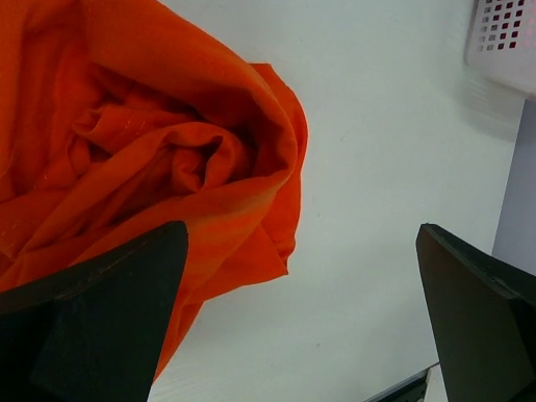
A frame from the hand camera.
Quick one: fingertip distance to the orange cloth at <128, 125> (centimeters)? Leave out the unit.
9.8
